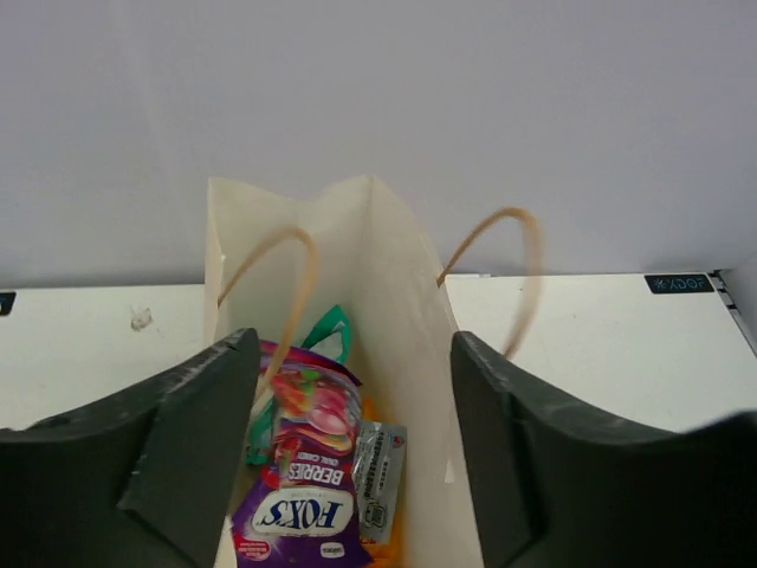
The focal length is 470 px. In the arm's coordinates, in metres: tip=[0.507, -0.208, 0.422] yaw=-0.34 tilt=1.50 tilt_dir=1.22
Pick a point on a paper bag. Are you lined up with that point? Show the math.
Paper bag: at (380, 260)
Where the gripper would land if lowered vertically: (316, 488)
Gap right in the image ≈ 0.033 m
Gap up in the image ≈ 0.147 m
Image right, in the arm's axes = (cos(yaw), sin(yaw)) = (cos(-0.34), sin(-0.34)) = (0.943, -0.333)
Image up, in the arm's axes = (-sin(yaw), cos(yaw)) = (0.333, 0.943)
Move = gap right × image right + gap up × image up = 0.033 × (0.943, -0.333) + 0.147 × (0.333, 0.943) = (0.080, 0.128) m
Goal = tip + move = (0.507, -0.208) + (0.080, 0.128) = (0.587, -0.080) m
Length of the move = √(0.080² + 0.128²) = 0.151 m
Lined up (within 0.02 m)? 0.151 ≥ 0.02, so no
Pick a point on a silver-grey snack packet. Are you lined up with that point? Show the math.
Silver-grey snack packet: at (380, 454)
Where the gripper would land if lowered vertically: (316, 488)
Gap right in the image ≈ 0.049 m
Gap up in the image ≈ 0.032 m
Image right, in the arm's axes = (cos(yaw), sin(yaw)) = (cos(-0.34), sin(-0.34)) = (0.943, -0.333)
Image up, in the arm's axes = (-sin(yaw), cos(yaw)) = (0.333, 0.943)
Move = gap right × image right + gap up × image up = 0.049 × (0.943, -0.333) + 0.032 × (0.333, 0.943) = (0.057, 0.014) m
Goal = tip + move = (0.507, -0.208) + (0.057, 0.014) = (0.564, -0.194) m
Length of the move = √(0.057² + 0.014²) = 0.059 m
Lined up (within 0.02 m)? 0.059 ≥ 0.02, so no
